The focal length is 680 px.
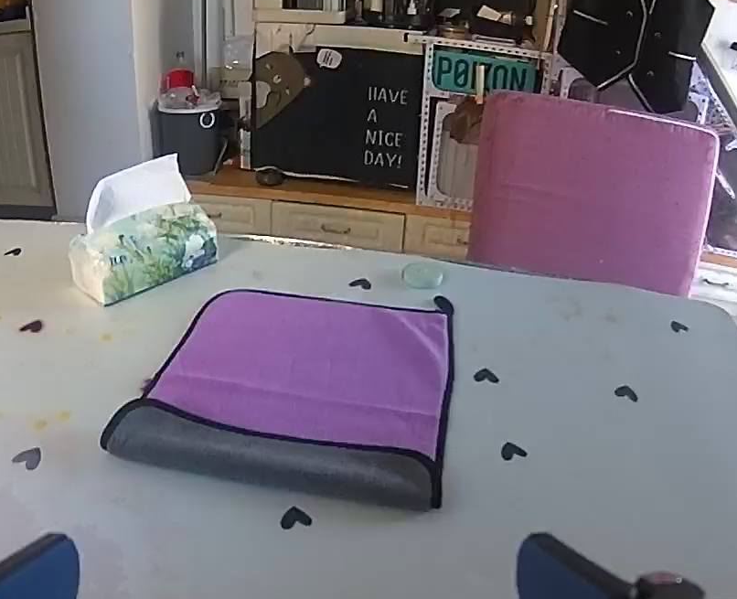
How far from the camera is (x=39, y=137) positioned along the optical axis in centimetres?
247.6

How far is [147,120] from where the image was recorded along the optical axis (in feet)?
7.962

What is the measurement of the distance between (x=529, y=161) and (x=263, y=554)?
1.721m

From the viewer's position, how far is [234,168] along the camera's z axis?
101.89 inches

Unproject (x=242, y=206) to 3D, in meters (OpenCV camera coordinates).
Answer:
(-0.460, -0.349, 2.479)

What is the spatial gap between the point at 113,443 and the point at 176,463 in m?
0.059

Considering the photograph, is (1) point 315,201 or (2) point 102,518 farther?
(1) point 315,201

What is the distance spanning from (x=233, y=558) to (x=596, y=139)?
179.9 centimetres

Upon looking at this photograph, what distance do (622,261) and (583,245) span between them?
142 mm

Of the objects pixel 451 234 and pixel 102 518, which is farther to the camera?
pixel 451 234

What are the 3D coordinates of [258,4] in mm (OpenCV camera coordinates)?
(-363, -1043, 2210)

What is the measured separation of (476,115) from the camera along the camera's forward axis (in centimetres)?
217.4

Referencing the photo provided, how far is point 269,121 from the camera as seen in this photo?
2411mm

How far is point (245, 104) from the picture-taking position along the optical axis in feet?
8.292

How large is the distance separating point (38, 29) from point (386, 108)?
1.334 m

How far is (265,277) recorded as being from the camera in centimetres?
87.2

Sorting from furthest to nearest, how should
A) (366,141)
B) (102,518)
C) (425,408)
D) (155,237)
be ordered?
(366,141) > (155,237) > (425,408) > (102,518)

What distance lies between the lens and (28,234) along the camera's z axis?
3.135 ft

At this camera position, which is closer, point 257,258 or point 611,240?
point 257,258

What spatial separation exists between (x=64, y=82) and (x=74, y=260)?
187.6 centimetres

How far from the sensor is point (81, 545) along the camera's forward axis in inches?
18.97

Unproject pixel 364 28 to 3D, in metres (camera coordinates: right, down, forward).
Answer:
(0.000, -0.915, 2.174)

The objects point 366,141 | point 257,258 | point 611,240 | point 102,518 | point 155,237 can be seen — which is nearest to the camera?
point 102,518
